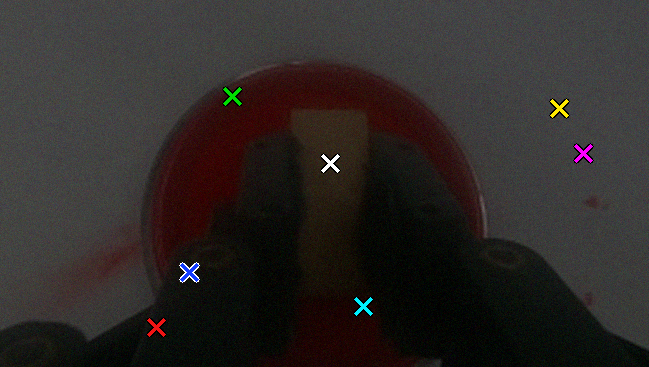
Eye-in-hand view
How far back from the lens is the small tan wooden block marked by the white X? About 10.3 centimetres
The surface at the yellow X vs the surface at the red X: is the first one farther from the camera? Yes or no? Yes
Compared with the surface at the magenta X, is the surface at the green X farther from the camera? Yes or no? No
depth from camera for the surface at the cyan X About 9.8 centimetres
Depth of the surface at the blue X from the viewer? About 6.9 centimetres
